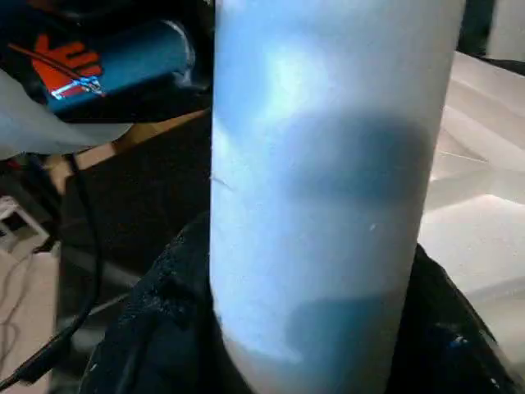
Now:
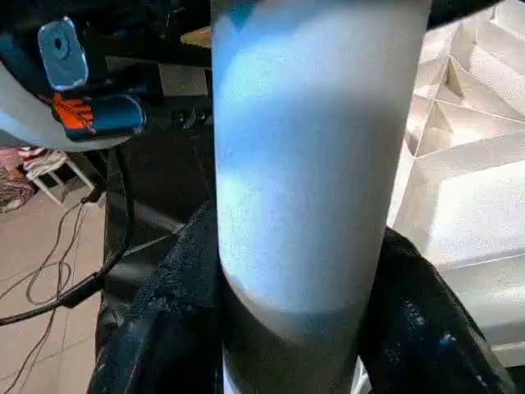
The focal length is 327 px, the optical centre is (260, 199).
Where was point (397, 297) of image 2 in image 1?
on the gripper
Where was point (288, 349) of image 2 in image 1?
out of view
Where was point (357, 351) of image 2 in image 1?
on the gripper
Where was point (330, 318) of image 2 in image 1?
out of view
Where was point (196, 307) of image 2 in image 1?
on the gripper
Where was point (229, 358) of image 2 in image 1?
out of view
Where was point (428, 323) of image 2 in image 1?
on the gripper
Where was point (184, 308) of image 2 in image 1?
on the gripper
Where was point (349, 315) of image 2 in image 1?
on the gripper
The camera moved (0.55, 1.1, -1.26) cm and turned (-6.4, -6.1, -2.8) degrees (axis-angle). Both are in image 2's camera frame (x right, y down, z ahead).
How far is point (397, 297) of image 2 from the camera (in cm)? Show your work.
Match in image 1: it moves with the camera, so can't triangulate
Depth ≈ 7.1 cm
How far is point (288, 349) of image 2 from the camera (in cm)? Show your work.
Match in image 1: out of view, so can't triangulate
Depth ≈ 7.1 cm
